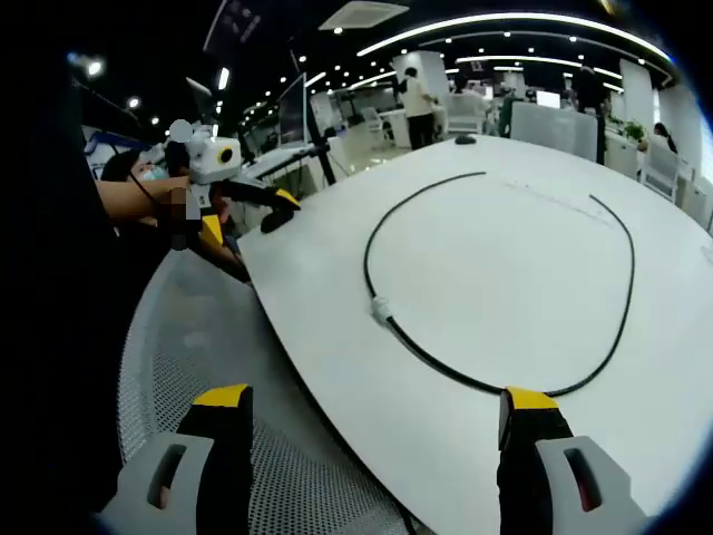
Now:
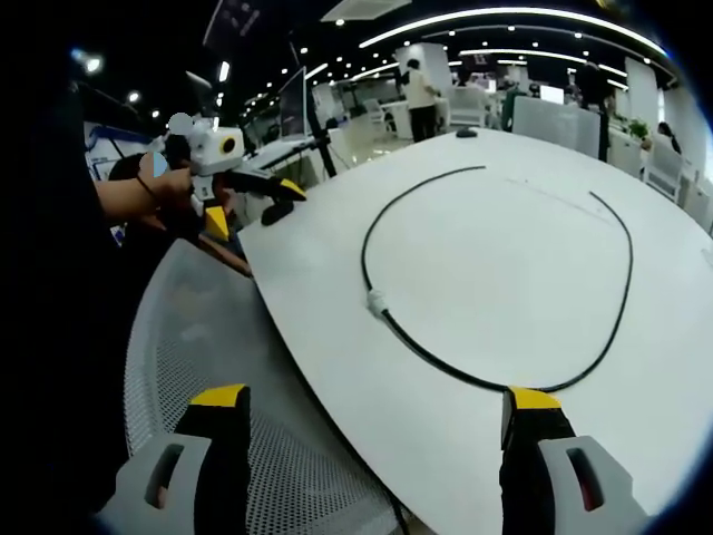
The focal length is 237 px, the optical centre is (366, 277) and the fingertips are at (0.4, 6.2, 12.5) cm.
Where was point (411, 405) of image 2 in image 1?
[415, 410]
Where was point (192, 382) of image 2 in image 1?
[191, 390]
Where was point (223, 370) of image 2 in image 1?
[222, 376]
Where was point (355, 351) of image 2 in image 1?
[359, 359]
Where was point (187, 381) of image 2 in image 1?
[186, 389]
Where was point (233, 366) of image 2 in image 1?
[233, 372]
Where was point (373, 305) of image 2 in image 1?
[378, 313]
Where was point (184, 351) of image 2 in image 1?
[181, 359]
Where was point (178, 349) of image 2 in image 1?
[176, 357]
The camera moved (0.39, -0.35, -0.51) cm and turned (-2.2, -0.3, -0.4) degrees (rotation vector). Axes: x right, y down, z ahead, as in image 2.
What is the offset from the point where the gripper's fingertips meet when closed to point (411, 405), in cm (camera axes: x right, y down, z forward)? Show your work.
In image 1: (415, 410)
Lens distortion: too large to triangulate
Estimated depth ≈ 19.5 cm
Right of the camera ≈ 4.2 cm
Down from the camera ≈ 11.9 cm
From the fingertips = (right, down, depth) − fingertips = (4.2, 11.9, 19.5) − (0.4, 6.2, 12.5) = (3.8, 5.7, 7.0) cm
If I closed now, would that point be between the fingertips? no
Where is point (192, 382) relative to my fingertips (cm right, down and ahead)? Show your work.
In image 1: (191, 390)
Lens distortion: too large to triangulate
Estimated depth ≈ 16.6 cm
Right of the camera ≈ -17.0 cm
Down from the camera ≈ 10.3 cm
From the fingertips = (right, down, depth) − fingertips = (-17.0, 10.3, 16.6) − (0.4, 6.2, 12.5) = (-17.4, 4.1, 4.1) cm
If I closed now, would that point be between the fingertips? no
